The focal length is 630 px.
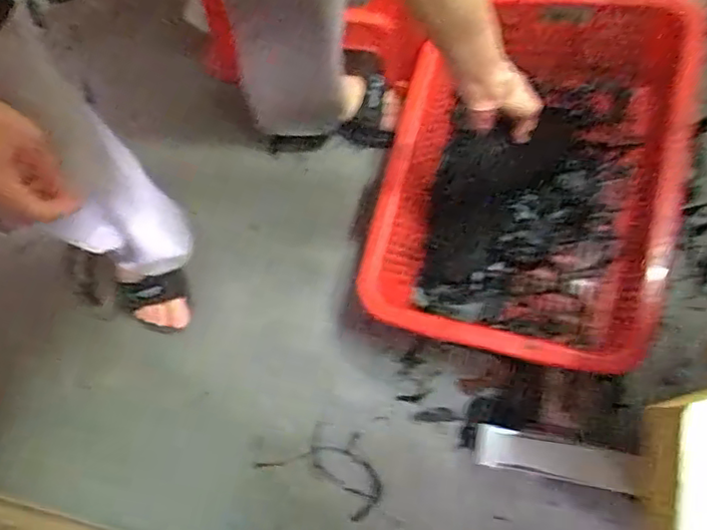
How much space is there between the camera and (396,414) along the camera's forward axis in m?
0.949

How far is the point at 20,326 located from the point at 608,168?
956 millimetres

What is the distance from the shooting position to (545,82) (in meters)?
1.011

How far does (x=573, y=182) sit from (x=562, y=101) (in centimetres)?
14.0

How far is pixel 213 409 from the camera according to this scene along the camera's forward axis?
38.73 inches

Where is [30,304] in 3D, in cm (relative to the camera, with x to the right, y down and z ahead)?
(-52.3, 6.3, 102.6)

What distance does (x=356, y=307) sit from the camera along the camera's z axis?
3.227 ft

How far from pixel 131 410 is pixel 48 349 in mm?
169

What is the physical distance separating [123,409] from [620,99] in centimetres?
91.4

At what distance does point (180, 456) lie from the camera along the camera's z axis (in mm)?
964

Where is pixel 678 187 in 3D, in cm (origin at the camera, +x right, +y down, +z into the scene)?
(41.5, -9.9, 81.1)

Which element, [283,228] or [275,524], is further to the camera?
[283,228]

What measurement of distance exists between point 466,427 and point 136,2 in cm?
93.8

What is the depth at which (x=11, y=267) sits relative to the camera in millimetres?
1042

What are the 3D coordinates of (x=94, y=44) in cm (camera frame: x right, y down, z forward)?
(-46.9, -40.0, 113.6)

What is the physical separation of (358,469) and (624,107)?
691 mm

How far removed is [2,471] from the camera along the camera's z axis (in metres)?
0.934

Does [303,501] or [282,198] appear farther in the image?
[282,198]

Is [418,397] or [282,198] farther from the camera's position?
[282,198]

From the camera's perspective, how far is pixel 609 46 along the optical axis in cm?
96.4

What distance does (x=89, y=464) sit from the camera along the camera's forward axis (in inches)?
37.29
